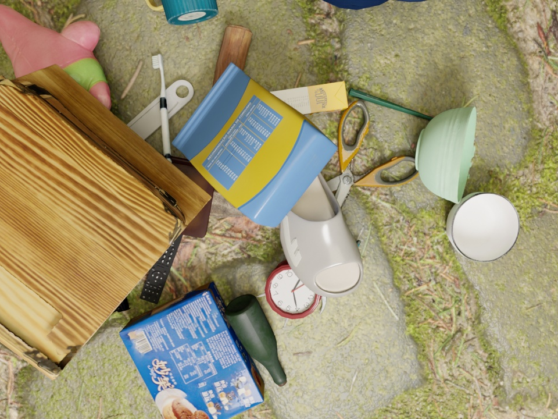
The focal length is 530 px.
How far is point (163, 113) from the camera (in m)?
0.809
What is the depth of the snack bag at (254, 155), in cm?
76.9
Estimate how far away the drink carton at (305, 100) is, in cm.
83.6
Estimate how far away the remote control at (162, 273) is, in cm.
86.6
